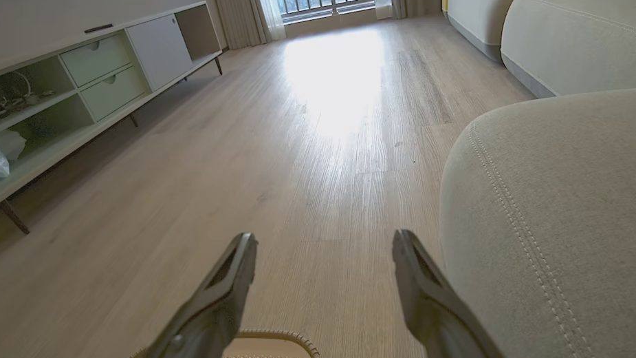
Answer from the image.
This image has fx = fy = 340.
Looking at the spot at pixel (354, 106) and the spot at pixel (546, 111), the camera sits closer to the spot at pixel (546, 111).
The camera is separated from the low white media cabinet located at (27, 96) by 4.1 ft.
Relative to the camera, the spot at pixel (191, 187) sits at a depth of 3.9 ft.
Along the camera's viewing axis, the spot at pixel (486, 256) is 1.1 ft out.
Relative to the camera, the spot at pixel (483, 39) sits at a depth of 5.3 ft.
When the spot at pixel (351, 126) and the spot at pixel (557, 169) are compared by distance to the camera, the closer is the spot at pixel (557, 169).
